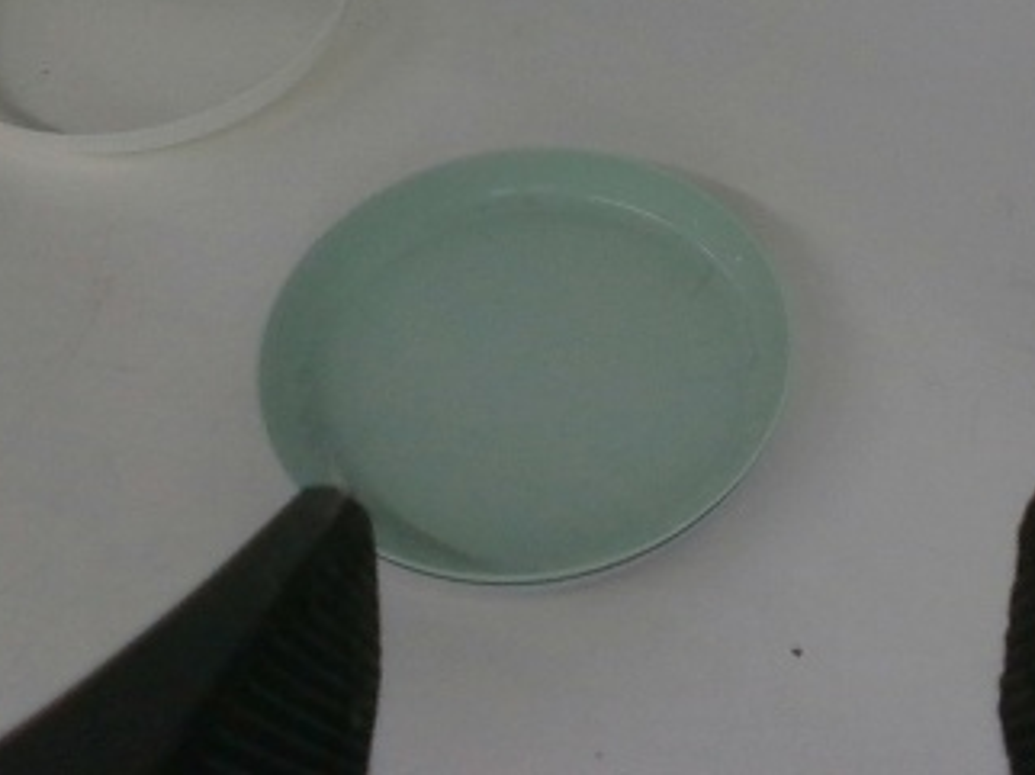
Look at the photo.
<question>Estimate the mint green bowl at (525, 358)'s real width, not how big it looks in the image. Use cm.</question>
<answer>~18.4 centimetres</answer>
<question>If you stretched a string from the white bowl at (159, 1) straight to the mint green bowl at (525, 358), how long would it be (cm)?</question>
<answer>~26.2 centimetres</answer>
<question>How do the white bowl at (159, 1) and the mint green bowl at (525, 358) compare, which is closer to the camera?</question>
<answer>the mint green bowl</answer>
